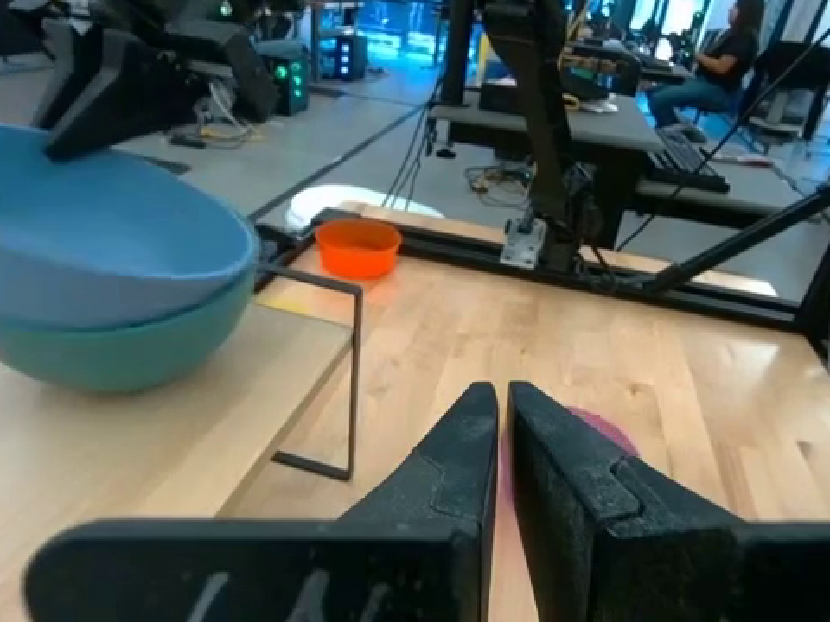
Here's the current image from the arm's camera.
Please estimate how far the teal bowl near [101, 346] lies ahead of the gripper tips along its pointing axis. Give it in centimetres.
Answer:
About 13.2 centimetres, forward only.
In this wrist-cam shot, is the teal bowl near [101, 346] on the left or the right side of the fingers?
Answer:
The answer is left.
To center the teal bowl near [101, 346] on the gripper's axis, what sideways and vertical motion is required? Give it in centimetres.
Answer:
Go 16.8 centimetres left and 4.2 centimetres down.
